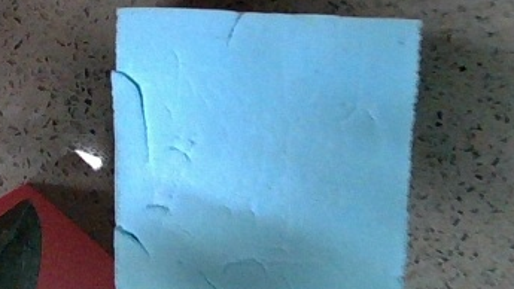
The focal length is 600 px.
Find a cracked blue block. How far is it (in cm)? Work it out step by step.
Position in the image: (265, 124)
Edges: (116, 149), (409, 163)
Apparent size = √((409 − 116)² + (163 − 149)²) = 293 px
Physical size ≈ 5.8 cm
Depth = focal length × physical size ÷ apparent size = 600 × 5.8 ÷ 293 = 11.9 cm
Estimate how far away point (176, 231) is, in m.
0.119
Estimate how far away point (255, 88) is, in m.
0.117
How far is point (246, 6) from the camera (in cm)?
17.3
